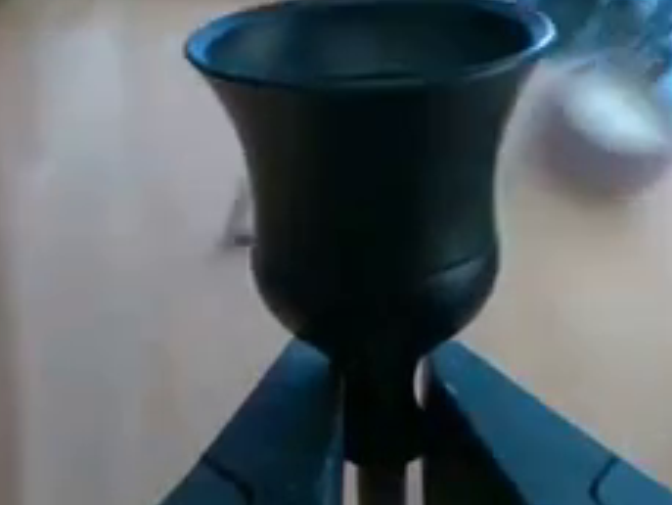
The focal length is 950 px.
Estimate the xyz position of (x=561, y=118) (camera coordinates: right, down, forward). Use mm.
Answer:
(98, -58, 415)

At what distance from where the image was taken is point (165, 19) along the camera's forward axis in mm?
640

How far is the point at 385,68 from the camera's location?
104 mm

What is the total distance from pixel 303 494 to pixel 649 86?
0.40 metres

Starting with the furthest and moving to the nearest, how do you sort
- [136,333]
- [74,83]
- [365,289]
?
[74,83] → [136,333] → [365,289]

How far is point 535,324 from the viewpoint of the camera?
376mm

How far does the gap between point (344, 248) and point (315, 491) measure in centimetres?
2.7

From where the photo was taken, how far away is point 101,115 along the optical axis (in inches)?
22.57

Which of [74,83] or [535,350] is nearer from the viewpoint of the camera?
[535,350]

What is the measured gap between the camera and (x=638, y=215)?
428 millimetres

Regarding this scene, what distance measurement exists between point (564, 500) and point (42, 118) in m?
0.54

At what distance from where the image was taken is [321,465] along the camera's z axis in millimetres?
75

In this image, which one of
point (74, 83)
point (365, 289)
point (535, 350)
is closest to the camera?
point (365, 289)

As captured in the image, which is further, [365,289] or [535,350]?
[535,350]

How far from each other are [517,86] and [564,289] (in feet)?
1.03

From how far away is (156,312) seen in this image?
50.4cm

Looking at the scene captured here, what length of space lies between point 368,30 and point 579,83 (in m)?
0.34

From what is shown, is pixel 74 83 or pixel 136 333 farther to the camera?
pixel 74 83

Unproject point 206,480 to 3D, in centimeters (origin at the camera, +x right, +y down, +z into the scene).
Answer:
(-1.0, 1.7, 7.3)

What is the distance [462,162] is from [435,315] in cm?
1.6

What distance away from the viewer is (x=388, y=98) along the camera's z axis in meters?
0.08

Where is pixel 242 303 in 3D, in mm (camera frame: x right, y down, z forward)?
(-52, 28, 523)

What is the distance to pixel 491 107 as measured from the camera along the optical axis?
0.285 ft
